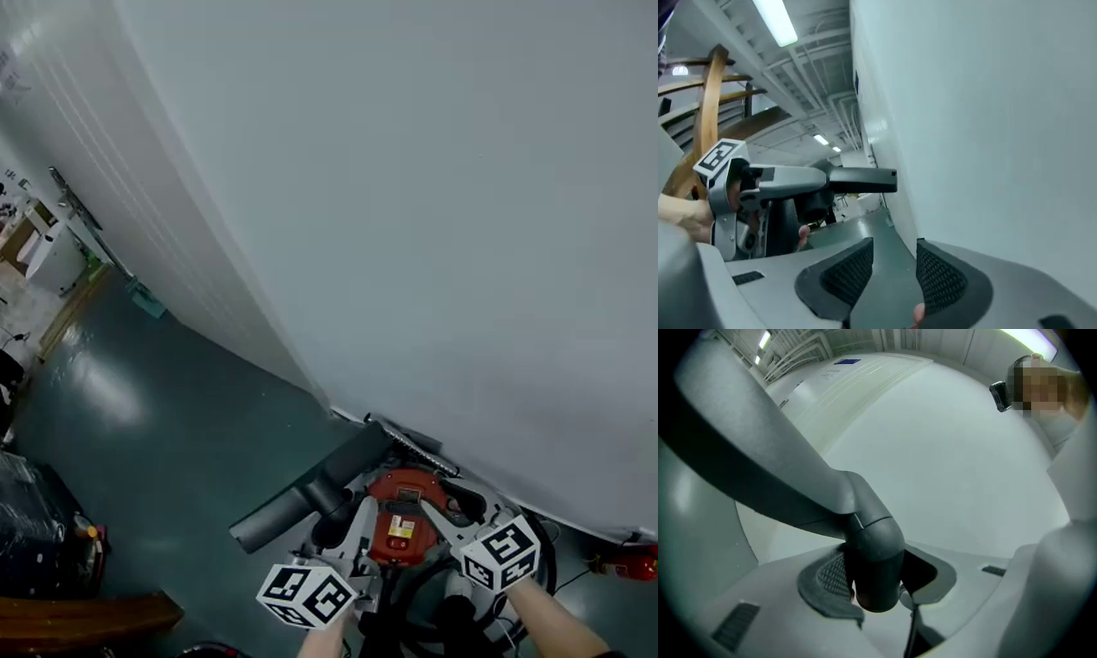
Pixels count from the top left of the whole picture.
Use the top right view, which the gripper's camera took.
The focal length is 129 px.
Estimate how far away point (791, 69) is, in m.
1.063
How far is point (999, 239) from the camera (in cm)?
17.8
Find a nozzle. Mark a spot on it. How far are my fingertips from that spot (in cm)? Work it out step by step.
Where the fingertips would meet: at (886, 232), depth: about 10.7 cm
Nozzle: at (862, 178), depth: about 17.7 cm
Forward = object depth - fingertip depth = 17.7 - 10.7 = 7.0 cm
Right of the fingertips: about -3.7 cm
Down from the fingertips: about -4.4 cm
Straight-line distance = sqrt(forward^2 + right^2 + down^2) = sqrt(7.0^2 + (-3.7)^2 + (-4.4)^2) = 9.1 cm
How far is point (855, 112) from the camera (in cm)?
278.4
